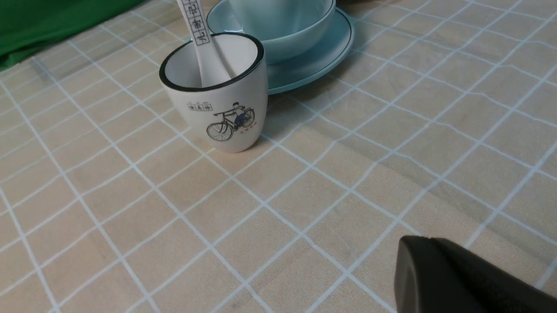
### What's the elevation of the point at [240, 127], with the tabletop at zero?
It's 34 mm up.

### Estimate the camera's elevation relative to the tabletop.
The camera is at 216 mm.

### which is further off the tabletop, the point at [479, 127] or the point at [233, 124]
The point at [233, 124] is higher.

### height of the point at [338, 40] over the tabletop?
It's 15 mm up.

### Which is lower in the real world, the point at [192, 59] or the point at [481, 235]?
The point at [481, 235] is lower.

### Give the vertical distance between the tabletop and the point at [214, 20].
Its height is 44 mm.

